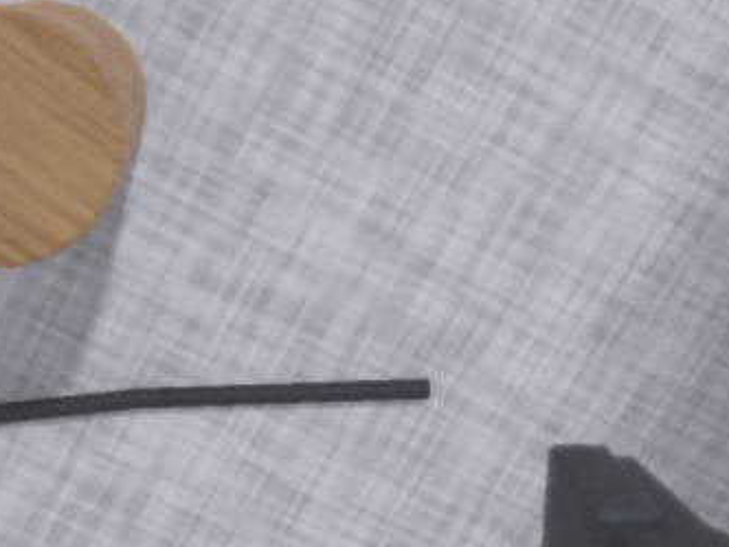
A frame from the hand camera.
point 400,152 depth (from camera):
227mm.
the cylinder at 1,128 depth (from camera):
156mm.
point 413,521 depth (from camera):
248mm.
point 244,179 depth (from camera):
224mm.
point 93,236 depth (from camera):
223mm.
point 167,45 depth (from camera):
215mm.
